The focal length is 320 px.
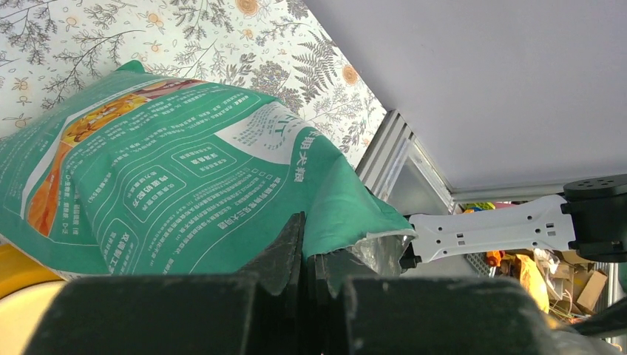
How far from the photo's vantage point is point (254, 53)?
1.702ft

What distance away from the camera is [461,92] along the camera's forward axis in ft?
2.03

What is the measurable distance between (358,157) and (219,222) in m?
0.51

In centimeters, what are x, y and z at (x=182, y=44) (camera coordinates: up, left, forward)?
(19.3, 18.9, 44.8)

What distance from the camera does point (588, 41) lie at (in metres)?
0.46

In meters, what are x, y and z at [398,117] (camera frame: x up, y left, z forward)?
(0.145, -0.193, 0.731)

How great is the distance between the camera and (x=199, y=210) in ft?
0.54

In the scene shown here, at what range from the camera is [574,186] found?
0.39 metres

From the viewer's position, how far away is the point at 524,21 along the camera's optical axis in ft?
1.56

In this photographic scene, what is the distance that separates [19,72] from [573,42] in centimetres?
71.7

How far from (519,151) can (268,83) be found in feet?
1.74

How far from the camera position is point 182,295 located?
3.2cm

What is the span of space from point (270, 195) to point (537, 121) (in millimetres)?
625

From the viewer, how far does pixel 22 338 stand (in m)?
0.30

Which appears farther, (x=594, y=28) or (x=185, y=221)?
(x=594, y=28)

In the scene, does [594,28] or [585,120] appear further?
[585,120]

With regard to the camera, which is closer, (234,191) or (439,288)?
(439,288)

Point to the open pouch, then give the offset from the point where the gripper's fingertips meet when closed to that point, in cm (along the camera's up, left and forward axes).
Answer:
(169, 177), offset (2.0, 7.9, 2.8)
